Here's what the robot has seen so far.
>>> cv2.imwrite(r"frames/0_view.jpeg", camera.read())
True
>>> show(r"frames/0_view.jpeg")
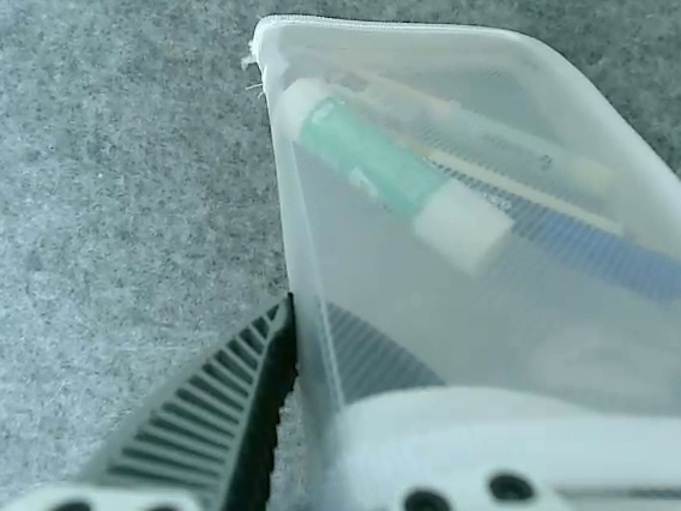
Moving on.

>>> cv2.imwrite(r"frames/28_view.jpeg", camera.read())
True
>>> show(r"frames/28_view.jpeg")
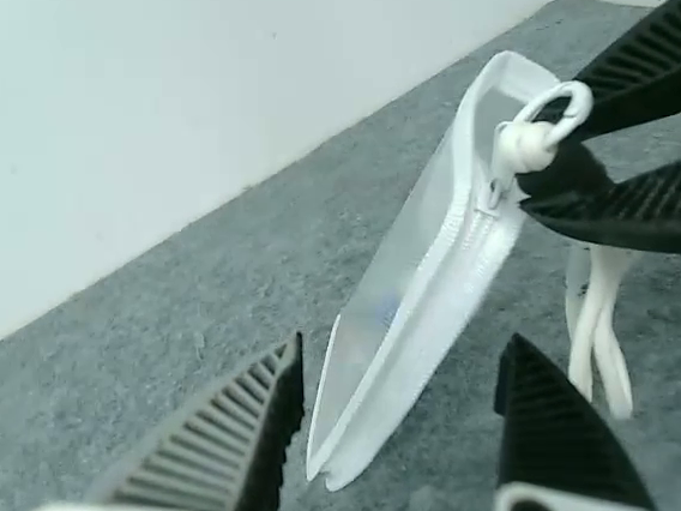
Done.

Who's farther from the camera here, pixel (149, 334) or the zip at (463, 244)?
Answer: Pixel (149, 334) is deeper.
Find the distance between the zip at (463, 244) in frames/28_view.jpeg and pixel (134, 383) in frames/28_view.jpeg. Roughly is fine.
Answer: approx 308 mm
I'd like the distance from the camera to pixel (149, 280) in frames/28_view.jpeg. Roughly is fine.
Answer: I'd say 467 mm.
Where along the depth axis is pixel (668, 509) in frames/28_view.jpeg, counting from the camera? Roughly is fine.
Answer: Roughly 245 mm.
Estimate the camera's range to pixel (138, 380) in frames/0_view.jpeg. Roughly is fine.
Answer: I'd say 263 mm.
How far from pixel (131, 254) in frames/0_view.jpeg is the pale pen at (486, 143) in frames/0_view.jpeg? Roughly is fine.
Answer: About 170 mm, straight-line.
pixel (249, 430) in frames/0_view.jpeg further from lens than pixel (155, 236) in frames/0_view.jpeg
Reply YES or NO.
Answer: NO
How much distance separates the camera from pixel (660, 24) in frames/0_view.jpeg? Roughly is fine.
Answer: 259 mm or so.
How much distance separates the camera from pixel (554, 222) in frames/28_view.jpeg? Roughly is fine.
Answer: Roughly 136 mm from the viewpoint.
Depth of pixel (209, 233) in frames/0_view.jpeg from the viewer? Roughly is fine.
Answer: 258 mm, roughly.
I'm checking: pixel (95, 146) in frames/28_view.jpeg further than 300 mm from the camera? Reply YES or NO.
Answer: YES
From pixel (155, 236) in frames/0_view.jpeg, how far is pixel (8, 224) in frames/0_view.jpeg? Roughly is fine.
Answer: Just about 64 mm.
